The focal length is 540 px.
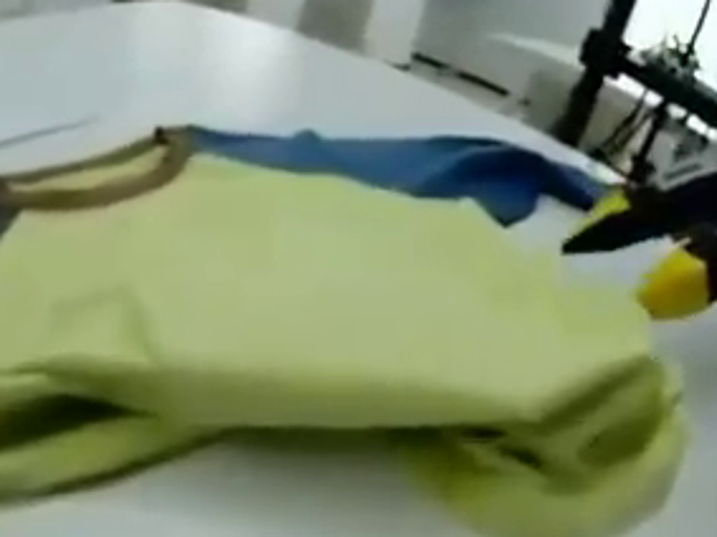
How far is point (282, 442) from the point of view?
0.535 ft

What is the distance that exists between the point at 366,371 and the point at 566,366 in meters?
0.064

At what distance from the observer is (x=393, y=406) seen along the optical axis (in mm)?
139

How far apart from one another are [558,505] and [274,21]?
3.113 m

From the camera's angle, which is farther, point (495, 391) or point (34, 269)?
point (34, 269)

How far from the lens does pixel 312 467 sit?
158mm

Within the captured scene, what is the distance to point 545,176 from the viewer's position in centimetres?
42.0

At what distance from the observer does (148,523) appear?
0.128 metres

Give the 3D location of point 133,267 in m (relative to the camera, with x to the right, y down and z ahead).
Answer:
(-0.095, -0.003, 0.215)

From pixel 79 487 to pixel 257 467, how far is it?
0.055 metres

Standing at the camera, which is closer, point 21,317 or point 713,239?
point 21,317

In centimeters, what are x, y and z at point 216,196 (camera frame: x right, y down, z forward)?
(-7.5, -4.0, 28.0)

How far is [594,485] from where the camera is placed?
0.159 meters

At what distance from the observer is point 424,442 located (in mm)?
169

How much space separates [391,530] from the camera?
0.474 feet

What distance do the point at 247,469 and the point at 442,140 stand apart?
0.352m

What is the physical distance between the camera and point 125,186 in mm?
271

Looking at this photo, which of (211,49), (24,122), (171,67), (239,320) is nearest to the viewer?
(239,320)

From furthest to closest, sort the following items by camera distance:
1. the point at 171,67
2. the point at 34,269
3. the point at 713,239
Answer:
the point at 171,67 → the point at 713,239 → the point at 34,269

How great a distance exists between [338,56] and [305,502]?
0.641m

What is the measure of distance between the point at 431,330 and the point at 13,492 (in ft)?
0.441

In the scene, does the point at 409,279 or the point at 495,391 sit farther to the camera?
the point at 409,279

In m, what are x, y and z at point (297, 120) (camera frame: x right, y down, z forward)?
(-0.048, -0.121, 0.424)
